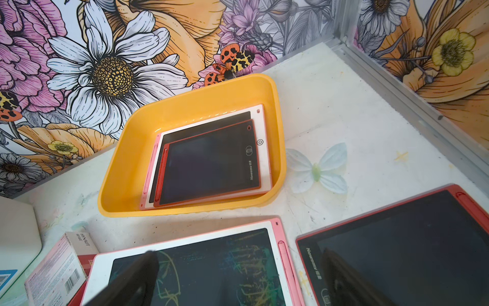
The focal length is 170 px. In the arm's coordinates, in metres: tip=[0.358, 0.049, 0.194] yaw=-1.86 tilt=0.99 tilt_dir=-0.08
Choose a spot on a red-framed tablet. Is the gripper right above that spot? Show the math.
Red-framed tablet: pixel (209, 164)
Going straight down, the gripper lands at: (281, 259)
Error right in the image ≈ -0.127 m
Error up in the image ≈ 0.160 m
Image right, in the arm's axes = (cos(yaw), sin(yaw)) = (cos(-1.86), sin(-1.86)) = (-0.285, -0.958)
Image up, in the arm's axes = (-sin(yaw), cos(yaw)) = (0.958, -0.285)
Move = error right × image right + error up × image up = -0.127 × (-0.285, -0.958) + 0.160 × (0.958, -0.285) = (0.189, 0.076) m
New position = tip + move = (0.358, 0.049) + (0.189, 0.076) = (0.547, 0.125) m
Length of the move = √(0.189² + 0.076²) = 0.204 m
Lined up (within 0.02 m)? 0.204 ≥ 0.02, so no
